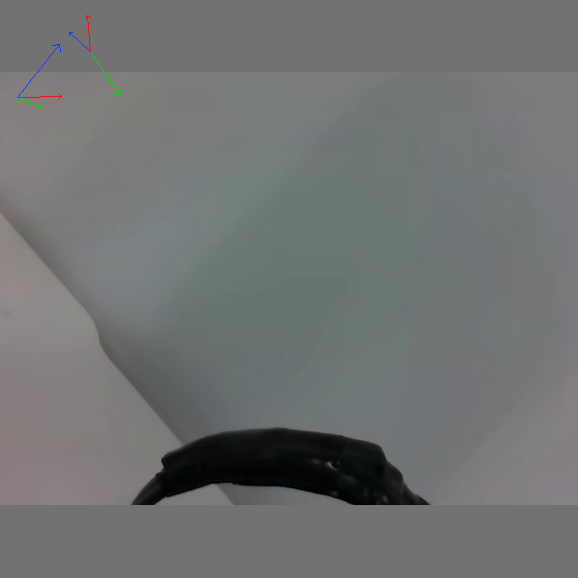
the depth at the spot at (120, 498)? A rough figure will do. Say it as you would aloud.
forty centimetres

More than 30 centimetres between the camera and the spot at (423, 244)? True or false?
true

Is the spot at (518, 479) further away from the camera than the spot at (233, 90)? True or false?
false

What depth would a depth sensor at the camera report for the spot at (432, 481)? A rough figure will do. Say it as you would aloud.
forty-six centimetres

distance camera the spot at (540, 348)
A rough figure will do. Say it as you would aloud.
forty-four centimetres

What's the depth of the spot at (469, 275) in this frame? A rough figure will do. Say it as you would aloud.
forty-six centimetres

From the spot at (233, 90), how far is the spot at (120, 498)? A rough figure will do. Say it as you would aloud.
thirty-five centimetres

